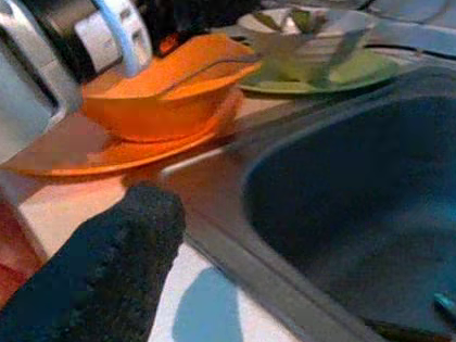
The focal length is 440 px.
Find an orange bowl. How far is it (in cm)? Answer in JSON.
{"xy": [135, 109], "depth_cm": 31.3}
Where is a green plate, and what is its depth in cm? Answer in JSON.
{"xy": [366, 68], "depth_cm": 50.9}
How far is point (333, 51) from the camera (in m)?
0.47
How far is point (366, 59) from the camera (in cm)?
53.4
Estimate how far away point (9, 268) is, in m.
0.47
